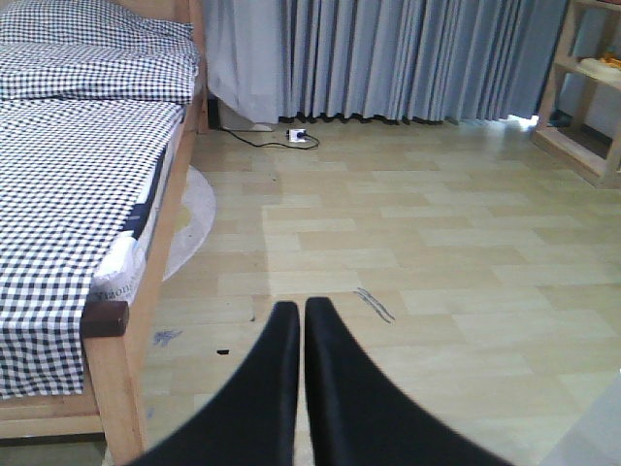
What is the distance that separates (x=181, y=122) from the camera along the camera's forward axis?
1745mm

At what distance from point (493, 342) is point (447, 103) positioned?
6.701 feet

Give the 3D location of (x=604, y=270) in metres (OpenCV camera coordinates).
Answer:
(1.132, 0.215, 1.812)

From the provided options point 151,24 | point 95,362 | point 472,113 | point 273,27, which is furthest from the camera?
point 472,113

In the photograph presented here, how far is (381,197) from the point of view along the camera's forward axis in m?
2.228

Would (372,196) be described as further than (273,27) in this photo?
No

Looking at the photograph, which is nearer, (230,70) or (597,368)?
(597,368)

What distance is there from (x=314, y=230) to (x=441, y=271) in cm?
51.2

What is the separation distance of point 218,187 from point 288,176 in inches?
14.27

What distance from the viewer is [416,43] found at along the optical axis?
290.2 cm

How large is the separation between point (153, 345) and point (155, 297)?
0.290 m

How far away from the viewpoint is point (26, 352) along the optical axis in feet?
2.626

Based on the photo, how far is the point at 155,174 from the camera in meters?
1.251

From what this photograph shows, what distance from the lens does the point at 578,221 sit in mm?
2127

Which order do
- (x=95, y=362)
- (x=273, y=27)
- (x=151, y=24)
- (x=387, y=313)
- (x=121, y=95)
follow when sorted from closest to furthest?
(x=95, y=362)
(x=387, y=313)
(x=121, y=95)
(x=151, y=24)
(x=273, y=27)

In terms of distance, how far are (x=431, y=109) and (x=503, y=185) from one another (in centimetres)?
89.4

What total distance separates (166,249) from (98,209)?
0.283 metres

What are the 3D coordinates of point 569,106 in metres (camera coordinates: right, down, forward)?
(1.700, -0.676, 3.073)

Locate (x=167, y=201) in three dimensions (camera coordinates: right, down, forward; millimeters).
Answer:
(-371, -32, 1340)

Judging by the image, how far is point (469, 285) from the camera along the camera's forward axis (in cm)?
168.1

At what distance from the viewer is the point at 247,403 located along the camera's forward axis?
0.083m

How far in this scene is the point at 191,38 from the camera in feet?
8.283

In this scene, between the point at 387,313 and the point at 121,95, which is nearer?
the point at 387,313
